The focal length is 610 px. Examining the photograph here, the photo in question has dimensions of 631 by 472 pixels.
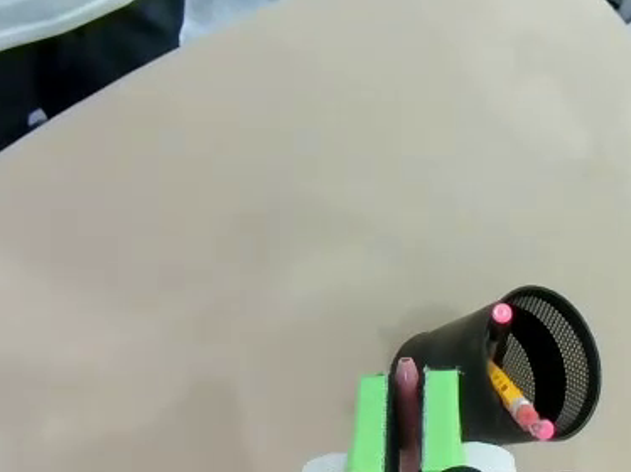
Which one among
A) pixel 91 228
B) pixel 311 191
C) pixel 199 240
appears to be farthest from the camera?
pixel 311 191

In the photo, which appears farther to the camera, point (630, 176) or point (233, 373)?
point (630, 176)

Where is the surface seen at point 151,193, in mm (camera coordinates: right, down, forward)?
(-98, -25, 355)

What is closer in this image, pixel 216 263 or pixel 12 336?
pixel 12 336

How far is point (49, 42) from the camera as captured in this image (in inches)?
22.17

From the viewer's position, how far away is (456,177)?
0.451 m

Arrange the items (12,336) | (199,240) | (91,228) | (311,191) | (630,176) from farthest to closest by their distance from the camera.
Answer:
(630,176) → (311,191) → (199,240) → (91,228) → (12,336)

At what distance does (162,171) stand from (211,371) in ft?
0.403

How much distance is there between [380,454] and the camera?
4.77 inches

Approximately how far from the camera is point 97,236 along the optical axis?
333mm

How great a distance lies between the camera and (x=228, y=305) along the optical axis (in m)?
0.348

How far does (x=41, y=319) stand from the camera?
30.5 cm

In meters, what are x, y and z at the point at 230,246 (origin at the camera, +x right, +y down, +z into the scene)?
(-0.051, 0.006, 0.362)

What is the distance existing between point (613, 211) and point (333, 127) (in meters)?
0.278

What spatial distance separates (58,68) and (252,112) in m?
0.319

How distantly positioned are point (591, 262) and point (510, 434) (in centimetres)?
24.9

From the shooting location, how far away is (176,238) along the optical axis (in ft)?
1.152

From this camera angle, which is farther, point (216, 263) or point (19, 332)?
point (216, 263)

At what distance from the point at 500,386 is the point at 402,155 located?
0.216 metres

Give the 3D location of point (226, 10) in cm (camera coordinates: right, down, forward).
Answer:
(-24.9, -60.0, 156.3)

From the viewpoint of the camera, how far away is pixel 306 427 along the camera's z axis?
1.108 ft

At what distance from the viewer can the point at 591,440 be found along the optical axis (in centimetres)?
40.7

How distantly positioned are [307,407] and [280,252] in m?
0.095
